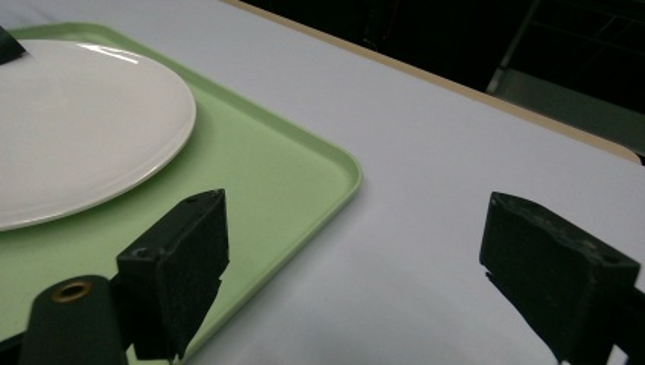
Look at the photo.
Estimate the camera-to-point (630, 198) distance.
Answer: 29.0 cm
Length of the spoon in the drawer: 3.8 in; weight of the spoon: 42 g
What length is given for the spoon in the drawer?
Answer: The spoon's length is given as 3.8 in.
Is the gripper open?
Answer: Yes, its two jaws are spread apart.
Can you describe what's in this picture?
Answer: A white plate sits on a green tray on a pale table, with two dark gripper jaws in the foreground.
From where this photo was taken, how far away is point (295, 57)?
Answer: 41.0 cm
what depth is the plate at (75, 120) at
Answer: 25.2 cm
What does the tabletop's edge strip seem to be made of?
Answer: Wood or a wood-like material.
